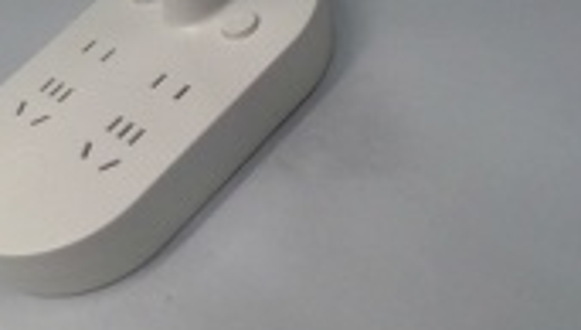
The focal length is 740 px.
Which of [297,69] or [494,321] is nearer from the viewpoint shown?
[494,321]

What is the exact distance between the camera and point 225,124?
10.32 inches

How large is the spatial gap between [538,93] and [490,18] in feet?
0.14

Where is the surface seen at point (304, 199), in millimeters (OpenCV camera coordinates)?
(4, 12, 267)

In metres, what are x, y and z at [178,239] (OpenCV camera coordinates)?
(-0.041, 0.027, 0.266)

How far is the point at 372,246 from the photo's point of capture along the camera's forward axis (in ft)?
0.82

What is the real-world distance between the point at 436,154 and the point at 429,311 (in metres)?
0.06

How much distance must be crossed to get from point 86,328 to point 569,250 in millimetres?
157

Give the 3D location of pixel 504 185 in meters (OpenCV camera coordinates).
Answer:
(0.067, 0.007, 0.253)

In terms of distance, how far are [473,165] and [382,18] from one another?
85 mm

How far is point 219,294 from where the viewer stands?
0.816ft

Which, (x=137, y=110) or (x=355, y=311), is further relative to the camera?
(x=137, y=110)

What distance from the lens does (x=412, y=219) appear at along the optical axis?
9.92 inches

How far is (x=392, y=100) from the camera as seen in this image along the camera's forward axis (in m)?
0.29

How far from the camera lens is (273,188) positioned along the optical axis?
10.72 inches

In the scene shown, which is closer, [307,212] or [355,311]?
[355,311]

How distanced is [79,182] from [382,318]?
0.11 meters

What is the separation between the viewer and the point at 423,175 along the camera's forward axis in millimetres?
262

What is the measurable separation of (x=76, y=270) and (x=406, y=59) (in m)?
0.15

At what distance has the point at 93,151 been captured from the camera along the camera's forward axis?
0.26 m

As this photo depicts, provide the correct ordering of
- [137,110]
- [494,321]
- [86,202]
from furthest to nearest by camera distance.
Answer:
1. [137,110]
2. [86,202]
3. [494,321]

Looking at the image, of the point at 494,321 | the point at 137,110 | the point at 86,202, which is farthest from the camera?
the point at 137,110

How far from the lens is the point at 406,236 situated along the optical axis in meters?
0.25
